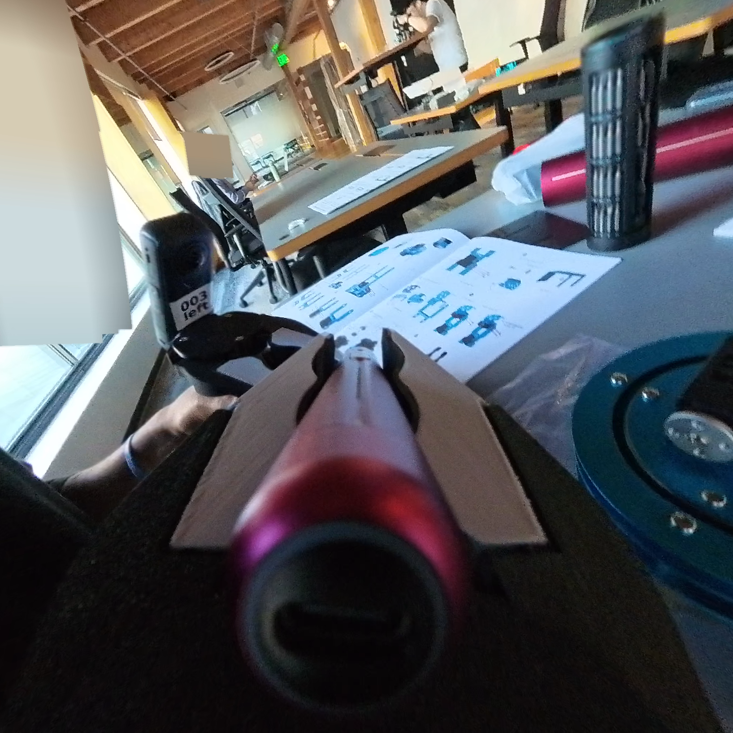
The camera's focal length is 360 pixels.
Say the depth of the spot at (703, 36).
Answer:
~117.5 cm.
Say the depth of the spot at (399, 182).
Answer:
~100.6 cm.
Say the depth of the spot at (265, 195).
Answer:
~219.6 cm.
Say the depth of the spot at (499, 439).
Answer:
~8.5 cm.
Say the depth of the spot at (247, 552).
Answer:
~4.9 cm.
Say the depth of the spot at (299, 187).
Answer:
~184.2 cm.
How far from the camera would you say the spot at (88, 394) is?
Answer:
~203.4 cm.
